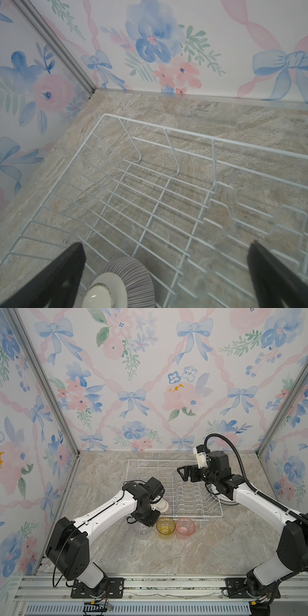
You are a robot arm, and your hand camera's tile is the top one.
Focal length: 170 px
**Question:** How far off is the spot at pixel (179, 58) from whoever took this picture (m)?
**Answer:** 0.426 m

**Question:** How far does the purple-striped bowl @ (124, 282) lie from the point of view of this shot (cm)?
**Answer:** 24.1 cm

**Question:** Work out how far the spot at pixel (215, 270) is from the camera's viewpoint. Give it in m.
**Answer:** 0.259 m

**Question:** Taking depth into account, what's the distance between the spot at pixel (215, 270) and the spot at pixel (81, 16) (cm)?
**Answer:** 63.1 cm

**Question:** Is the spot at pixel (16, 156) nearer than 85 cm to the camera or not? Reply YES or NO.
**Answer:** YES

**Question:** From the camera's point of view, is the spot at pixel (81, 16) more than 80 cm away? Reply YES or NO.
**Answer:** NO

